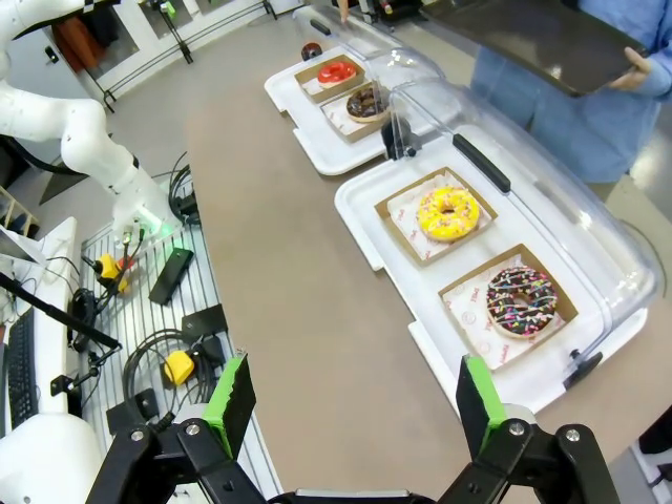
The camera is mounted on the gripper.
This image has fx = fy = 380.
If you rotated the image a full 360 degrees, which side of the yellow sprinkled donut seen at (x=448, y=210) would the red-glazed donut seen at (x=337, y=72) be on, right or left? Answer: left
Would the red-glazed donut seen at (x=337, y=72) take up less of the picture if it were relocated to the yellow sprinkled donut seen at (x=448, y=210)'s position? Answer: no
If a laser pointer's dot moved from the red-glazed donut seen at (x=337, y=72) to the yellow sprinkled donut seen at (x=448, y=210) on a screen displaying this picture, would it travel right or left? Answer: right
